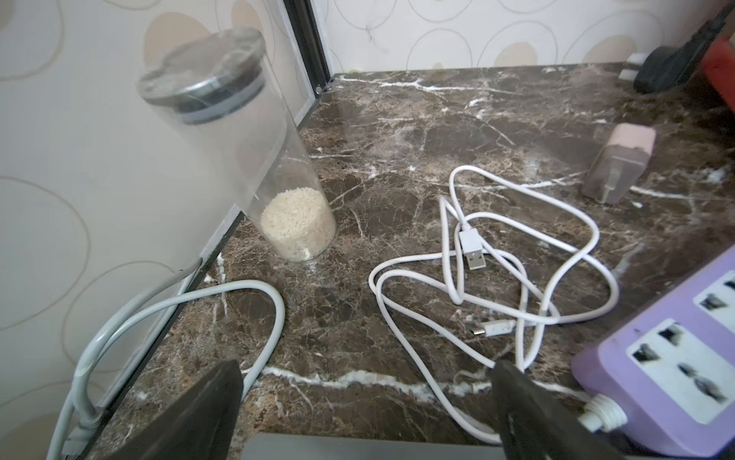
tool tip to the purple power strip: 0.150 metres
